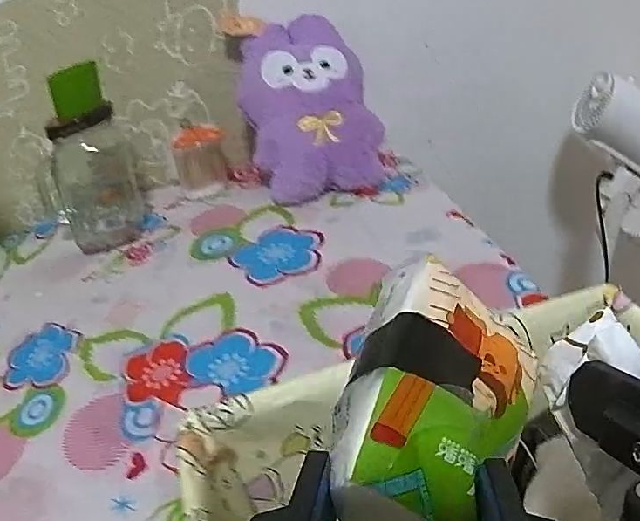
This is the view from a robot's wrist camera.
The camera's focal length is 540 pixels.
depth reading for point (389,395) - 107 mm
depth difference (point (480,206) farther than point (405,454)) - 683 mm
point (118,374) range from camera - 359 mm
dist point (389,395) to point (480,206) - 721 mm
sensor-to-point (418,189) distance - 540 mm
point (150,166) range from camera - 638 mm
